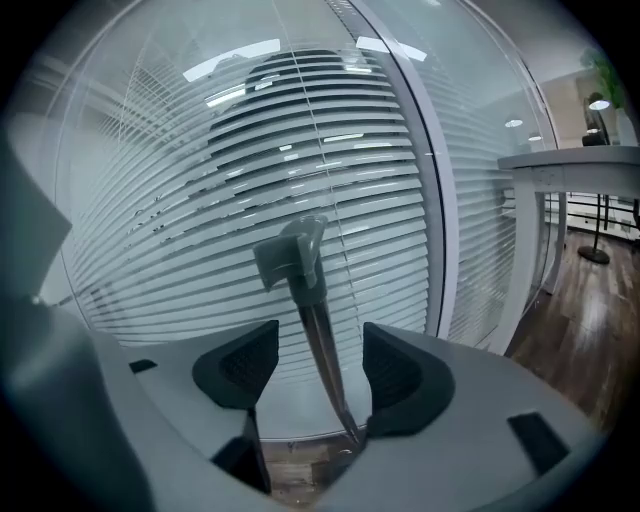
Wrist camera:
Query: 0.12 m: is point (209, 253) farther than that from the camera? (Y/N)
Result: Y
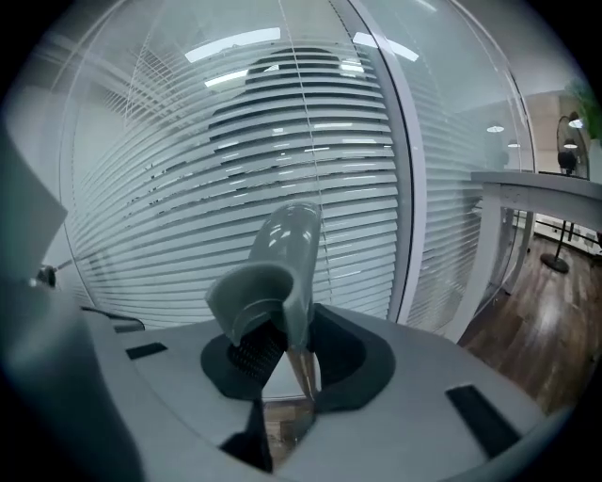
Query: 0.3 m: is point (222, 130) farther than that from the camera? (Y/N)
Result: N
